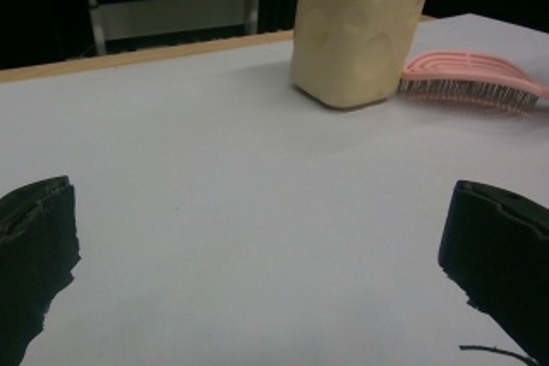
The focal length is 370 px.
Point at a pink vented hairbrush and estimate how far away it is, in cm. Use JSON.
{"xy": [474, 79], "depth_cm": 33.0}
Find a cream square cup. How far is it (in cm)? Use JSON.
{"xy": [357, 33], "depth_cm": 28.9}
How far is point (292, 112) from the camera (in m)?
0.334
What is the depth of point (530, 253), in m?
0.068
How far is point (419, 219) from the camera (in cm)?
22.7
